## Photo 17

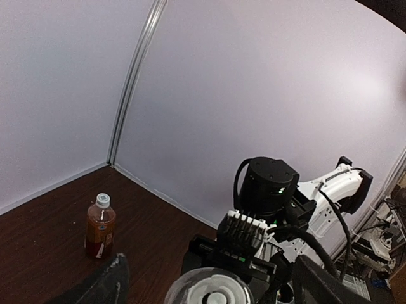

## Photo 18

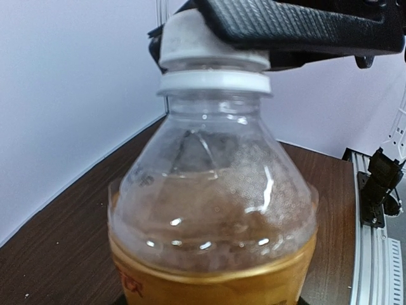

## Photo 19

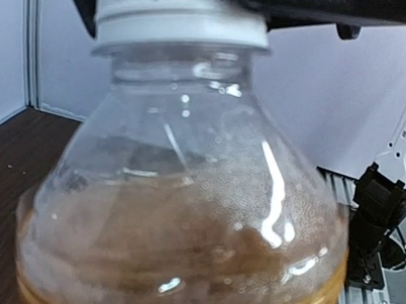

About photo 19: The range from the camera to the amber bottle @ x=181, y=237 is 6 centimetres.
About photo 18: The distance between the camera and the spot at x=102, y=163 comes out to 58 centimetres.
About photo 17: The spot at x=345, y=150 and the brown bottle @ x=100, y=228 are 72 centimetres apart.
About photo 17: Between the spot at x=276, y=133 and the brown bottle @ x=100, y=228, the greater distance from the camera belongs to the spot at x=276, y=133.
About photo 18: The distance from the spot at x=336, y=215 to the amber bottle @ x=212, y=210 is 49 centimetres.
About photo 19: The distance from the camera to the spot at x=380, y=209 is 44 centimetres.
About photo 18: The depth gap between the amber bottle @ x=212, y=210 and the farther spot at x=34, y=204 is 38 centimetres.
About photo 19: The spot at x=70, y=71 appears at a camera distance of 74 centimetres.
